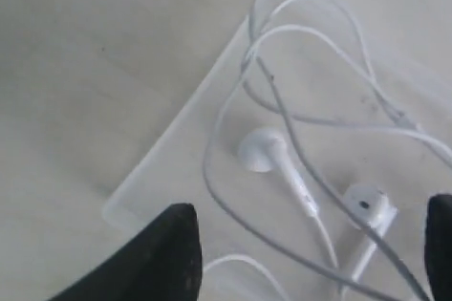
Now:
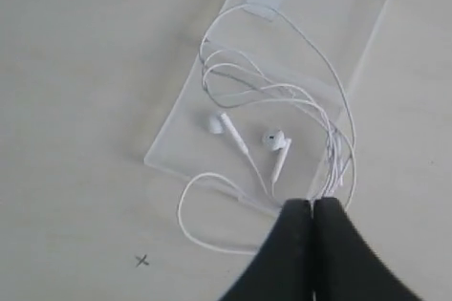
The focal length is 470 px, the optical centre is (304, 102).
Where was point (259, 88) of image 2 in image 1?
[356, 91]
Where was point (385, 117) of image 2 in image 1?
out of view
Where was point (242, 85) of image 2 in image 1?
[324, 79]
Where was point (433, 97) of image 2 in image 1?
out of view
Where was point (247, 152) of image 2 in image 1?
[315, 213]
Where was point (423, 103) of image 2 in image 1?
out of view
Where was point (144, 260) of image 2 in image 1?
out of view
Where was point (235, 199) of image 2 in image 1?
[274, 298]
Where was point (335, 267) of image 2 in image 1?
on the gripper
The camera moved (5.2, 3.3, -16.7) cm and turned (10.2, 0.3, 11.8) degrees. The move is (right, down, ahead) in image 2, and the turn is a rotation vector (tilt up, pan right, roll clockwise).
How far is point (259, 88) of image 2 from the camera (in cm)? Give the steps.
In image 1: (356, 91)
Lens distortion: small
Corrected for the turn = (356, 91) rotated by (-10.2, -0.3, -11.8) degrees = (359, 164)
Disparity in x = 359 - 259 = 100 px
Pixels from centre = 359 - 304 = 55 px
Depth = (focal length · move right - pixels from centre · move ahead) / disparity = (470 · 5.2 - 55 · (-16.7)) / 100 = (2444 - (-918.5)) / 100 = 3362.5 / 100 = 33.6 cm
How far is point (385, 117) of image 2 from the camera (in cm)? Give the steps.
In image 1: out of view, so can't triangulate
Depth by eye ≈ 33.7 cm
